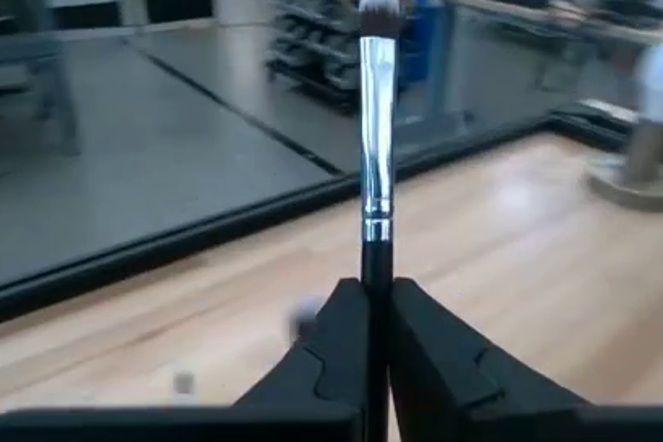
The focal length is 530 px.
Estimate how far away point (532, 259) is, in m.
0.426
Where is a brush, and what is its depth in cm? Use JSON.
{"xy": [380, 2], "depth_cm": 10.5}
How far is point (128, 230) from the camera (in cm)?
195.0
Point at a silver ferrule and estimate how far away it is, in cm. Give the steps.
Pixel: (377, 47)
Opposite edges: (378, 38), (378, 242)
Size in pixels = 242 - 38 = 204 px
Actual size ~ 4.0 cm
Depth = focal length * actual size / size in pixels = 530 * 4.0 / 204 = 10.4 cm
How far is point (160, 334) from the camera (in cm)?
33.7
